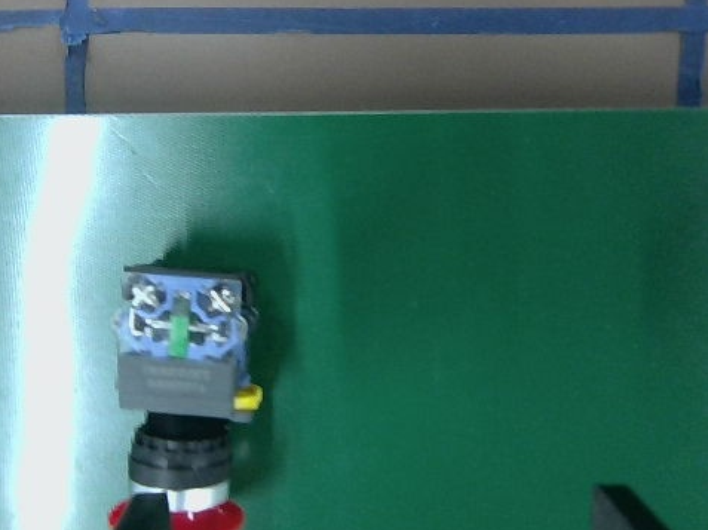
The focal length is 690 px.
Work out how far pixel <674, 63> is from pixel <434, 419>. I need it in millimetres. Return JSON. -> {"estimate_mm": 172}
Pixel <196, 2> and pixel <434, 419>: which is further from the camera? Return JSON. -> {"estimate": "pixel <196, 2>"}
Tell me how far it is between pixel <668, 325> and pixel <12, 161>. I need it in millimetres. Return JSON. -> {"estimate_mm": 208}
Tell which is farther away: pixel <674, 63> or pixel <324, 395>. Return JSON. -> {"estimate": "pixel <674, 63>"}
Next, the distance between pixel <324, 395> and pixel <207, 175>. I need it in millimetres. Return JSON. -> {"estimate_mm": 77}
